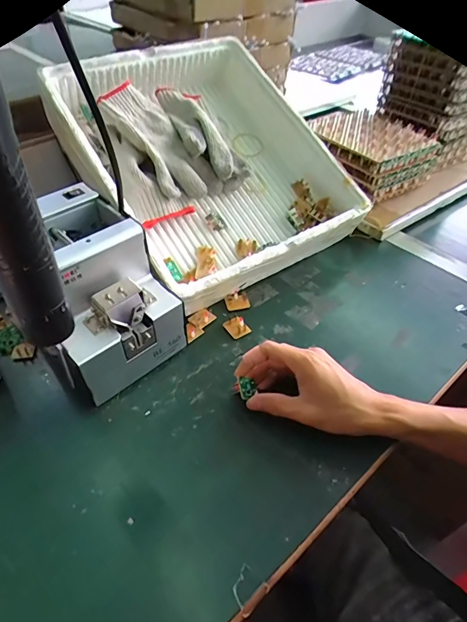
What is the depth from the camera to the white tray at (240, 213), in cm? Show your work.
Opposite edges: (110, 54), (278, 272)
True size parallel to the image plane ≈ 39.4 cm
Size in the image = √((278 - 110)² + (272 - 54)²) = 275 px
Focal length ≈ 400 px
Depth = focal length × true size / size in the image = 400 × 39.4 / 275 = 57.3 cm
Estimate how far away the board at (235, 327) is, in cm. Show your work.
Opposite edges: (230, 319), (243, 337)
True size parallel to the image plane ≈ 2.8 cm
Size in the image = √((243 - 230)² + (337 - 319)²) = 22 px
Depth = focal length × true size / size in the image = 400 × 2.8 / 22 = 50.9 cm
